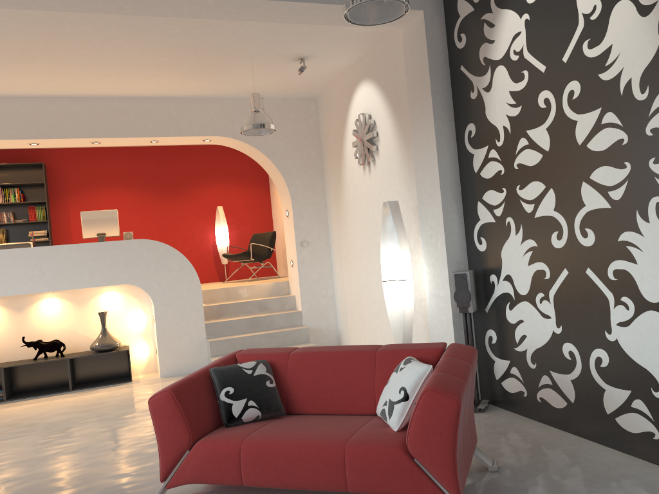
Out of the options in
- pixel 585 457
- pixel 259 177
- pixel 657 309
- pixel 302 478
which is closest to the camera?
pixel 302 478

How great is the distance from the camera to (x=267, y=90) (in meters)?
7.32

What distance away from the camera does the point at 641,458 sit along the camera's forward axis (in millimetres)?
3317

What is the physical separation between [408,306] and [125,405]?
10.0ft

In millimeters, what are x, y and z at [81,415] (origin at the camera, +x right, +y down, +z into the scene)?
(-2425, 1645, 5578)

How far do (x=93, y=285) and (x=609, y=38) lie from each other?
19.5 ft

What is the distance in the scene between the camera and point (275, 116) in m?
7.71

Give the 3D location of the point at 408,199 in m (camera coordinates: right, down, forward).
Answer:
(0.79, -0.47, 5.68)

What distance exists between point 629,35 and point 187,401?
322 centimetres

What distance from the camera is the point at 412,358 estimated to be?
3.31 meters

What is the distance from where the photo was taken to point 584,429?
3726mm

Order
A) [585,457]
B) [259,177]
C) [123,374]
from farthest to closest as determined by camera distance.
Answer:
[259,177] > [123,374] > [585,457]

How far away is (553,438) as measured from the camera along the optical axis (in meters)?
3.79

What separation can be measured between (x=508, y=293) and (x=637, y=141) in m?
1.55

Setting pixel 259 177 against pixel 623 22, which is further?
pixel 259 177

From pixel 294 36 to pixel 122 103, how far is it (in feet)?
8.72

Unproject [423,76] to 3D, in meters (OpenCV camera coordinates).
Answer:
(0.80, -1.44, 4.84)

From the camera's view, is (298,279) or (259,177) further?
(259,177)

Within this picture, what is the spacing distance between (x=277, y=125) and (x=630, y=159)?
5.23 meters

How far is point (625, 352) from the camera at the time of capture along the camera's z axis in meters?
3.36

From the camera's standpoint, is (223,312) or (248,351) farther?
(223,312)

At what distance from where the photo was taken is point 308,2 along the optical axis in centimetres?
441

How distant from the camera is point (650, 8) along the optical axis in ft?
9.90
